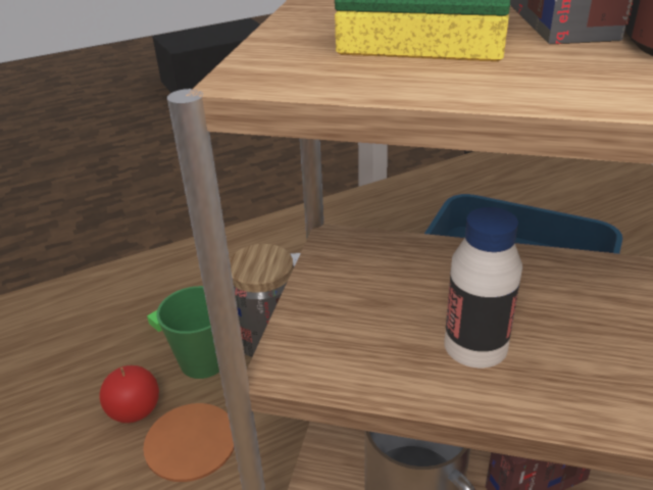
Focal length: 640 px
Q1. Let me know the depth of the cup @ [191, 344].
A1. 68.3 cm.

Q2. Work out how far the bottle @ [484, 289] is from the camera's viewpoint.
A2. 38.9 cm.

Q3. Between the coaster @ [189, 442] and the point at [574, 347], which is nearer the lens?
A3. The point at [574, 347].

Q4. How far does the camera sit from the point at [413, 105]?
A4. 28.2 cm.

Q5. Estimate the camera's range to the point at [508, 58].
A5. 32.5 cm.

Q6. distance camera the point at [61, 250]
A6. 252.3 cm.

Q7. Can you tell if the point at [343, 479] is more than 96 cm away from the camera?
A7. No.

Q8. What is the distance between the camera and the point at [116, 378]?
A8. 65.8 cm.

